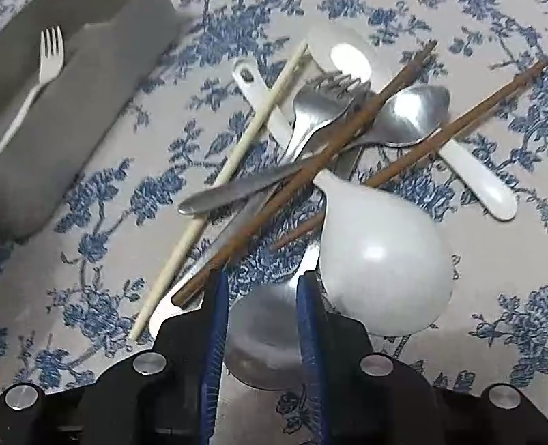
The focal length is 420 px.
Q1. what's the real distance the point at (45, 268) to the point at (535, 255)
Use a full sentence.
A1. From the point at (45, 268) to the point at (535, 255) it is 24.0 cm.

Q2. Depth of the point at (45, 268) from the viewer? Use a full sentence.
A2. The distance between the lens and the point at (45, 268) is 19.7 cm.

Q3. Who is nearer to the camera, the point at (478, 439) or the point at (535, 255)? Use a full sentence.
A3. Looking at the point at (478, 439) and the point at (535, 255), the camera sits closer to the point at (478, 439).

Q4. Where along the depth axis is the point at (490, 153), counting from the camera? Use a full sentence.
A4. From the viewpoint of this photo, the point at (490, 153) is 19.4 cm away.

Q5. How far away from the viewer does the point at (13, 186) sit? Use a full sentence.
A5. Judging by eye, the point at (13, 186) is 18.4 cm from the camera.

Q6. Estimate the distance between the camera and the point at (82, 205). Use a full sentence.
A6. From the viewpoint of this photo, the point at (82, 205) is 21.5 cm away.

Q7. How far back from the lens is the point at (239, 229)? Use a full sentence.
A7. The estimated depth of the point at (239, 229) from the camera is 18.6 cm.

